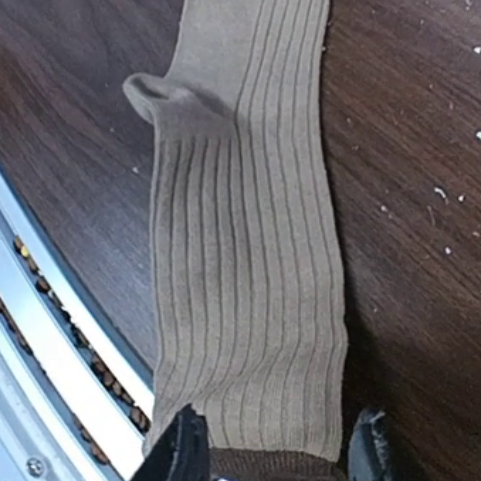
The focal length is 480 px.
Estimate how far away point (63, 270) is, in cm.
21.5
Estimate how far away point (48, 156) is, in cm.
24.0
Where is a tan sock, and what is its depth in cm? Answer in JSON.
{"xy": [244, 243], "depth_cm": 19.4}
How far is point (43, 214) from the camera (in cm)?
22.8
